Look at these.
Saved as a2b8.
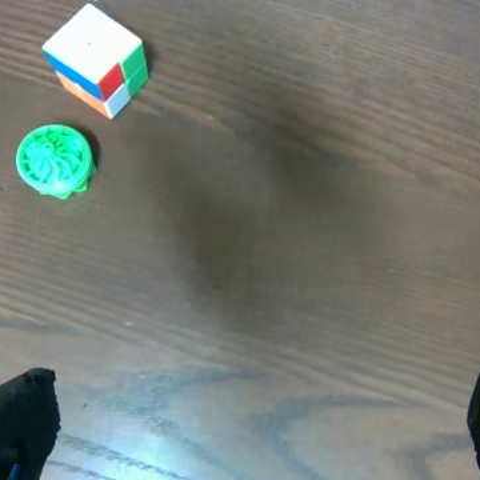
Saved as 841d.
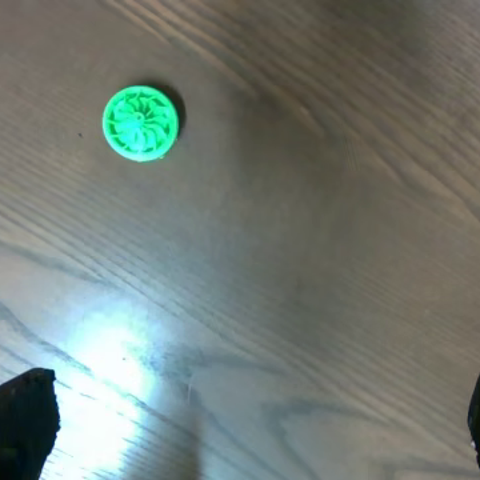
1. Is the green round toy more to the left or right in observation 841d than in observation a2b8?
Right
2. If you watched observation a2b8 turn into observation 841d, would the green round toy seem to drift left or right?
Right
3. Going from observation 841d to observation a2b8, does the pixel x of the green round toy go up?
No
